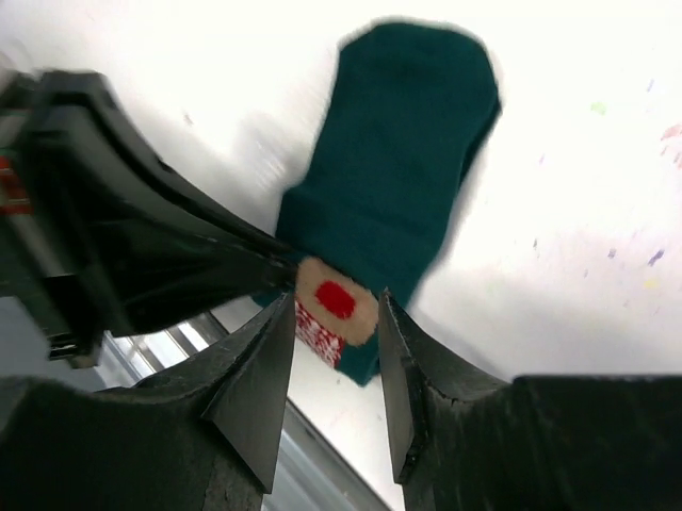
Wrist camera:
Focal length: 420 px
Report the longest visible dimension of the fabric at [416, 105]. Measure in centimeters. Round it. Leave out the unit. Answer: 13
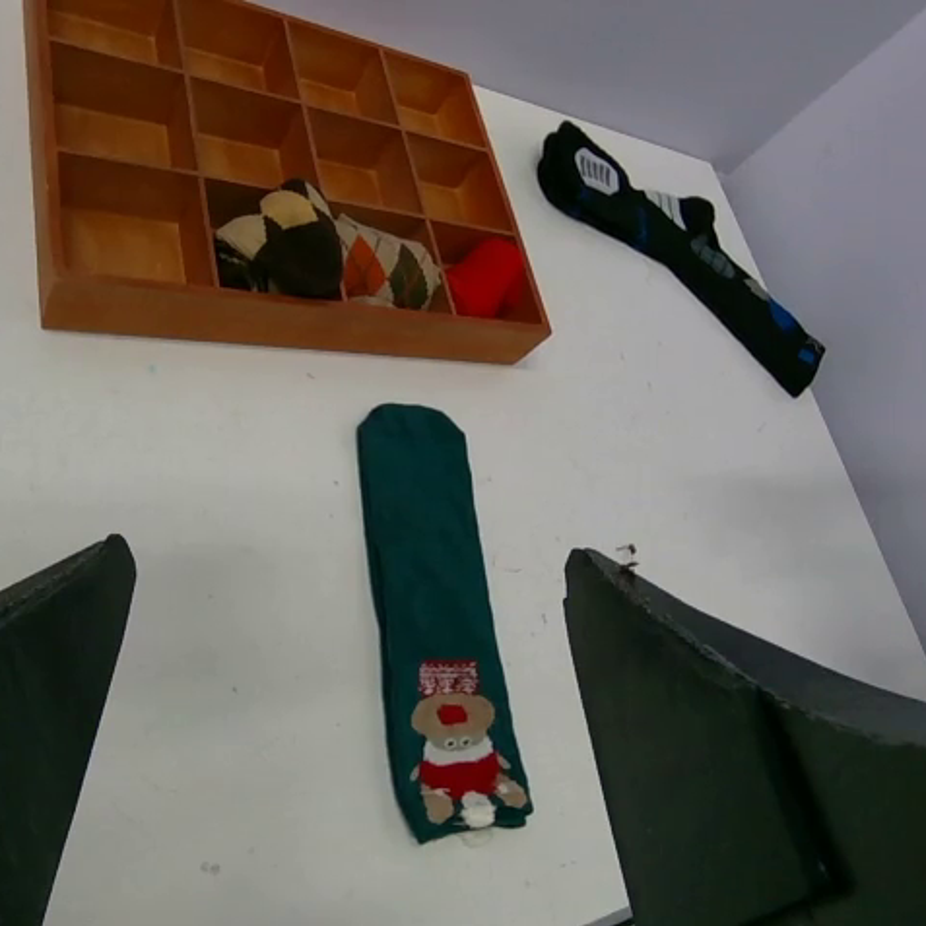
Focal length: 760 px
Report the longest visible dimension of the sock at [459, 775]. Measure in centimeters. Round it. Leave out the unit. Answer: 26
